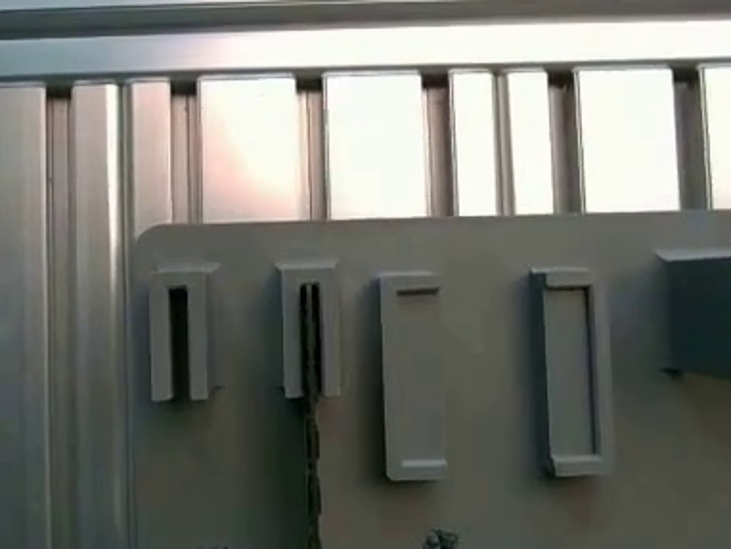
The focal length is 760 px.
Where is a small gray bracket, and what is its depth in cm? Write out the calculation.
Position in the image: (571, 331)
Edges: (567, 269), (578, 475)
Size in the image = √((578 - 567)² + (475 - 269)²) = 206 px
True size ≈ 5.9 cm
Depth = focal length × true size / size in the image = 760 × 5.9 / 206 = 21.8 cm
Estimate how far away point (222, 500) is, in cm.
22.7
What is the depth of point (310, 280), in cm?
21.0
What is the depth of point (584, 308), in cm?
21.9
